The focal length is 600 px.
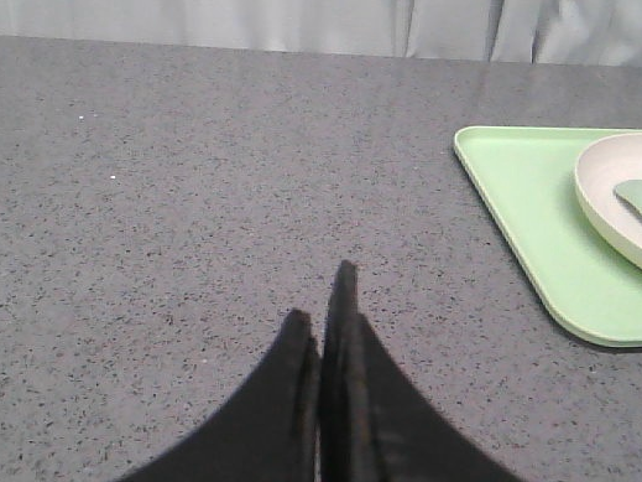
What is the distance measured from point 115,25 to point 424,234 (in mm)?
444

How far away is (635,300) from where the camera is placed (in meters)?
0.402

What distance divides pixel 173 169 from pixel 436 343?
0.252m

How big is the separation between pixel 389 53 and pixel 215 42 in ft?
0.673

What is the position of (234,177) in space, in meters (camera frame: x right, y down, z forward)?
(-0.069, -0.050, 0.483)

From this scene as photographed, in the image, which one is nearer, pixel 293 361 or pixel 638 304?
pixel 293 361

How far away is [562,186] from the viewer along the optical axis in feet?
1.675

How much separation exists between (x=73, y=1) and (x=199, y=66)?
0.494 ft

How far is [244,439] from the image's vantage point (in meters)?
0.075

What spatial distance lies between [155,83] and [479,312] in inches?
15.75

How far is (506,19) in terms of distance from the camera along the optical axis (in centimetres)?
71.2

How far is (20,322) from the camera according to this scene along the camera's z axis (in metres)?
0.348

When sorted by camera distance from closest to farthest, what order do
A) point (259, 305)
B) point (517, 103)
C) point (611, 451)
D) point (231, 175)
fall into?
point (611, 451) < point (259, 305) < point (231, 175) < point (517, 103)

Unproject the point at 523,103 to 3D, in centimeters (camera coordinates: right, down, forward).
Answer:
(22.0, -14.9, 65.0)

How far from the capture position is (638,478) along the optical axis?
30.3 centimetres

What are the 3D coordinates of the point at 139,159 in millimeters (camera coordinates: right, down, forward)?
(-147, -66, 492)

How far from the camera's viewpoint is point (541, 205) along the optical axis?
0.485 meters

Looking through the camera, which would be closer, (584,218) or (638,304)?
(638,304)

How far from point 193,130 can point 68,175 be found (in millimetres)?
115

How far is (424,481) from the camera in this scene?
0.219 ft

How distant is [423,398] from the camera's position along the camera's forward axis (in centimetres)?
8.8

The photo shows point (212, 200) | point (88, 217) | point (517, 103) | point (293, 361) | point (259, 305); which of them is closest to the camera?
point (293, 361)

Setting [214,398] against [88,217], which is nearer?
[214,398]
